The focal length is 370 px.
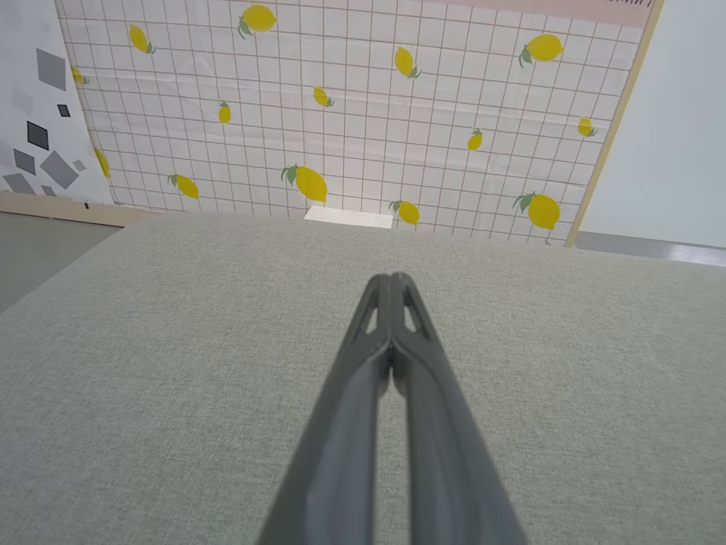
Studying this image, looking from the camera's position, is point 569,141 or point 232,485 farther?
point 569,141

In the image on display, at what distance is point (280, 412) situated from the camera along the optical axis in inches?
8.90

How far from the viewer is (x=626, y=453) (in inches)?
8.23

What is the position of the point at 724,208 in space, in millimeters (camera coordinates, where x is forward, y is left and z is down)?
(997, -1061, -186)

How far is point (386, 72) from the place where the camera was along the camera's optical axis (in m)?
0.772

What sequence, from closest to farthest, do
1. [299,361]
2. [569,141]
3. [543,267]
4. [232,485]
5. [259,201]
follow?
1. [232,485]
2. [299,361]
3. [543,267]
4. [569,141]
5. [259,201]

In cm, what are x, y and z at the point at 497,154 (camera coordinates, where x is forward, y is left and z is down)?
(84.0, -31.4, -27.7)

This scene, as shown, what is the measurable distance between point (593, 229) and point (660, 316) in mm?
905

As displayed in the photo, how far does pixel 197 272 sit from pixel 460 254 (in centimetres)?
26.5

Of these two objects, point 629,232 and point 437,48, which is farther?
point 629,232

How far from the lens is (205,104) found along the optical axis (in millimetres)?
858

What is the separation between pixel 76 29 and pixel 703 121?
5.053 ft

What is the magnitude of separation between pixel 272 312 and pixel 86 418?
0.133m

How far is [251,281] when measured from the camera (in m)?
0.334

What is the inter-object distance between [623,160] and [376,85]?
0.716 metres

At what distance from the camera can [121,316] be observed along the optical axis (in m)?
0.297

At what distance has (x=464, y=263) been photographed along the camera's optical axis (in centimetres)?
37.7

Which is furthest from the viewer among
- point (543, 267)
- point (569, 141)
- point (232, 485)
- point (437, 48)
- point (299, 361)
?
point (569, 141)

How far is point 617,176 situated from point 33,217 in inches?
69.46

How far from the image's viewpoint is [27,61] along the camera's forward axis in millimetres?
840

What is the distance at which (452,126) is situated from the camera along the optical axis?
2.684 ft

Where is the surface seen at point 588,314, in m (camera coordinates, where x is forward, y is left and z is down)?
(0.311, -0.196, 0.036)

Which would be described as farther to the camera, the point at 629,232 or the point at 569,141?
the point at 629,232
